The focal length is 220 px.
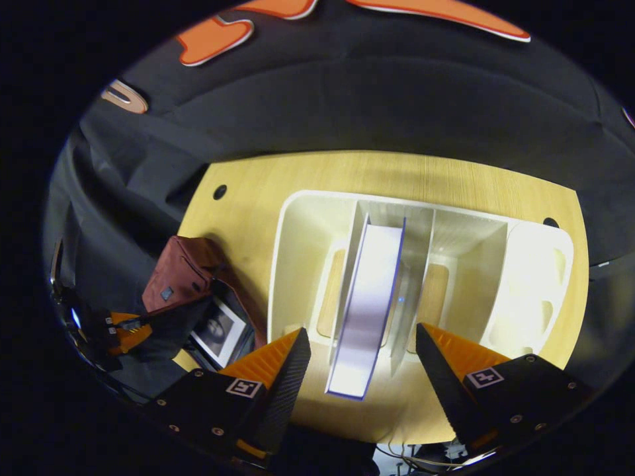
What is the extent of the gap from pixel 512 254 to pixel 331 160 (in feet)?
1.328

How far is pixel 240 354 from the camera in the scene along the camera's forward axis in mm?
357

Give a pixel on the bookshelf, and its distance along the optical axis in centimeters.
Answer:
(297, 251), 29.2 centimeters

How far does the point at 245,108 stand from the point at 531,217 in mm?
579

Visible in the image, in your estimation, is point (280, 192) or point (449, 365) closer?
point (449, 365)

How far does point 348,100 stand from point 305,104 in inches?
2.41

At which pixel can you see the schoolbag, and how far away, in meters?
[182,275], 0.399 meters

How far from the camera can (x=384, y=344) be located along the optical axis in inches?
11.54

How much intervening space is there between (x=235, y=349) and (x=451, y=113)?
1.946ft

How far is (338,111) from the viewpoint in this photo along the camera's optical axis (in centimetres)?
26.2

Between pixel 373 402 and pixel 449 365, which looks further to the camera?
pixel 373 402

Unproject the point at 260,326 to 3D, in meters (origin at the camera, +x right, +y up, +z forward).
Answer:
(-0.118, -0.193, 0.371)

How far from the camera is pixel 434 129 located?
0.824ft

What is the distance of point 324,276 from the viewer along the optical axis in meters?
0.368

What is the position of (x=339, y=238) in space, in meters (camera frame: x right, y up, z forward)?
(0.037, -0.002, 0.356)

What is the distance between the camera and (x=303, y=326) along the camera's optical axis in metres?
0.338

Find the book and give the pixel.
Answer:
(367,311)

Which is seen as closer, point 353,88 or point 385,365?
point 353,88

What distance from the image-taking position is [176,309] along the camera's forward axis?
302 millimetres

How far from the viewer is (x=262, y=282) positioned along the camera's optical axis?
0.416 meters
